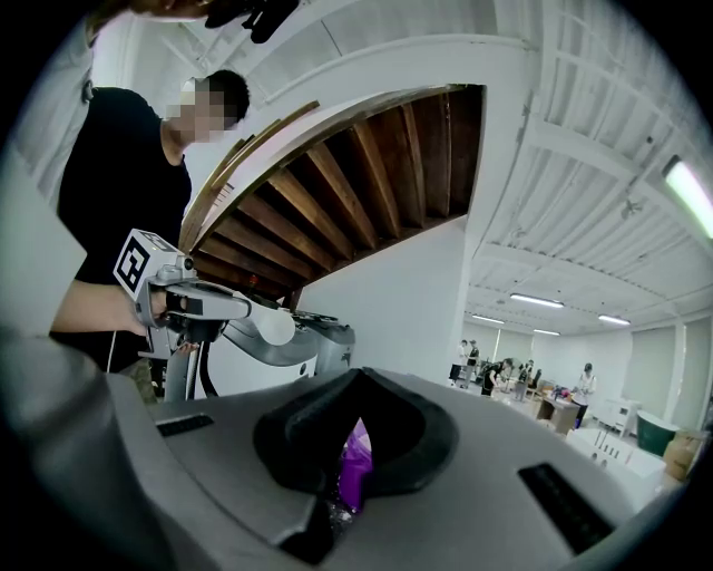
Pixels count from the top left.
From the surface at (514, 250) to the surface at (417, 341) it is 191 centimetres.
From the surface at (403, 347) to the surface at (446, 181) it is 149 centimetres.
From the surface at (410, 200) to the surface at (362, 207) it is 42 centimetres.
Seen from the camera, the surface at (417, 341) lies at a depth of 148 centimetres.
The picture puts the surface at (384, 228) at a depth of 159 centimetres.
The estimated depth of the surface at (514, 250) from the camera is 181 centimetres.
